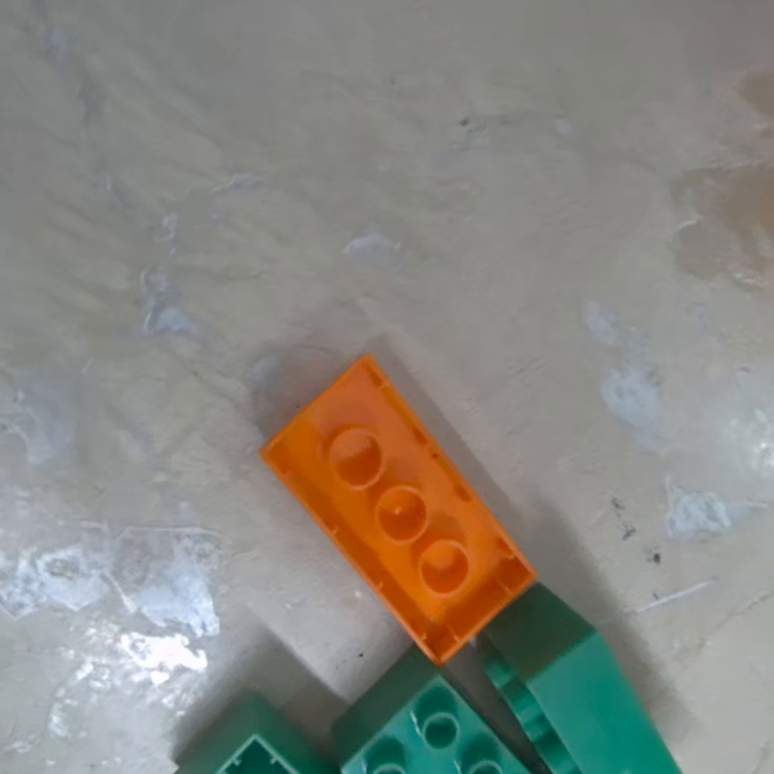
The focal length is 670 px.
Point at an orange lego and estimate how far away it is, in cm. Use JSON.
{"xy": [359, 460], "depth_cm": 15.1}
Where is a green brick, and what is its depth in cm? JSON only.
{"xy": [419, 750], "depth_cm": 15.7}
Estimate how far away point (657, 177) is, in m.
0.16
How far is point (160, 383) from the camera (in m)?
0.15
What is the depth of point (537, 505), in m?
0.17
